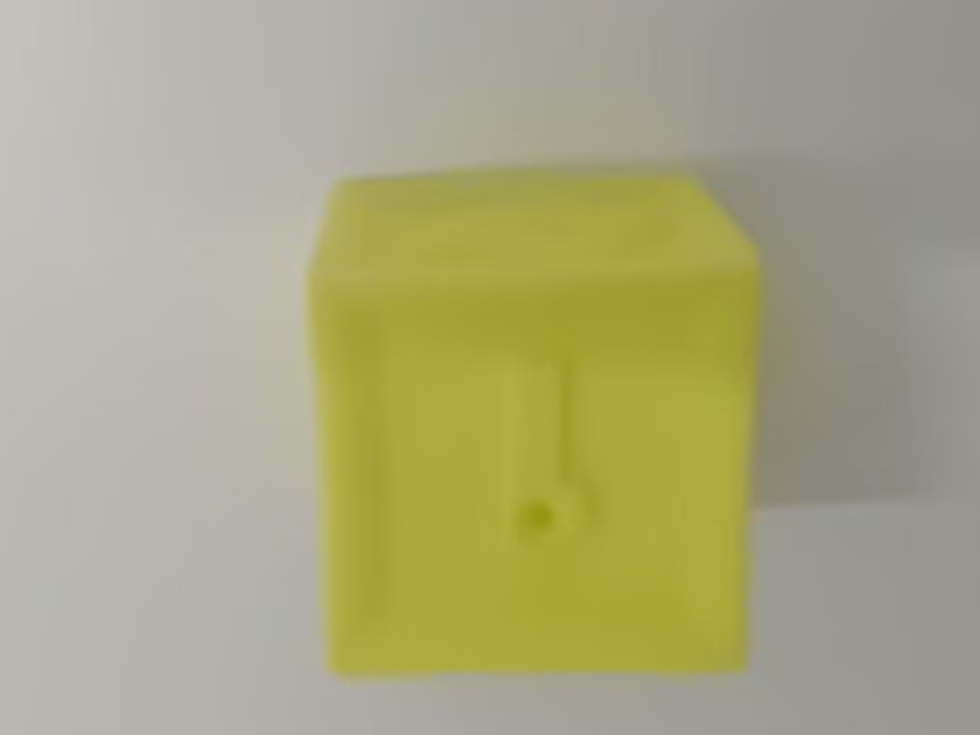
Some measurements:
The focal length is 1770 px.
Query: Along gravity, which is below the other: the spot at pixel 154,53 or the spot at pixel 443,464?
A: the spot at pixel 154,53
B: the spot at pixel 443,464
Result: A
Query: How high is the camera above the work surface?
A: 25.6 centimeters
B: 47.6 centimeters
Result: A
